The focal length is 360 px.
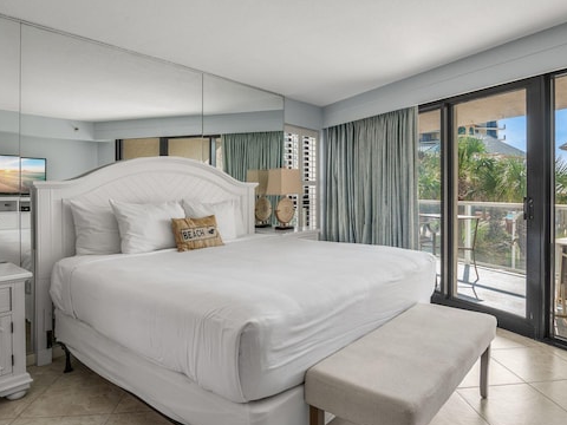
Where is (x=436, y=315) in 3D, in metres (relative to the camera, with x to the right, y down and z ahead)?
(0.89, 0.60, 2.04)

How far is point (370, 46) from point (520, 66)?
4.04 ft

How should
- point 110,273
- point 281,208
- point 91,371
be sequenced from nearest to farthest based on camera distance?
point 110,273, point 91,371, point 281,208

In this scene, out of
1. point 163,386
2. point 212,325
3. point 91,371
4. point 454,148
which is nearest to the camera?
point 212,325

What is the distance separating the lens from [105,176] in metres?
2.99

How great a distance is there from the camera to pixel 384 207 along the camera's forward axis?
4216 millimetres

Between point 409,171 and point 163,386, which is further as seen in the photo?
point 409,171

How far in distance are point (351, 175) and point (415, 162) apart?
1043 mm

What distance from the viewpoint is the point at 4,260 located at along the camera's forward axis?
8.66 feet

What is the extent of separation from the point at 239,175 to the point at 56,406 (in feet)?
8.46

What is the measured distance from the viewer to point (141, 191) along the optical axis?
317 centimetres

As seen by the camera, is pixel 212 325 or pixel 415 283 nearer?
pixel 212 325

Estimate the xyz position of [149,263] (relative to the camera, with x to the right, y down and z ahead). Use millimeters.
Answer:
(-824, 316, 2305)

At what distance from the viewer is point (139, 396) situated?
73.6 inches

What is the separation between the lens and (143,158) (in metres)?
3.21

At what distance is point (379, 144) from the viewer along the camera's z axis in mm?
4255

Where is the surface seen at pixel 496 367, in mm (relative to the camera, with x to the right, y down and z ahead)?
(1475, 1070, 2419)

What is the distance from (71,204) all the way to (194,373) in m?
1.87

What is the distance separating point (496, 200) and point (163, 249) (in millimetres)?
2933

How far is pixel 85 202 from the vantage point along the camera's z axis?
2.85 meters

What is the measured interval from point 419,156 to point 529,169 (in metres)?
1.21

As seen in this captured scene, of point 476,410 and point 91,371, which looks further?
point 91,371

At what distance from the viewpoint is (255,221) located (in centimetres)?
439
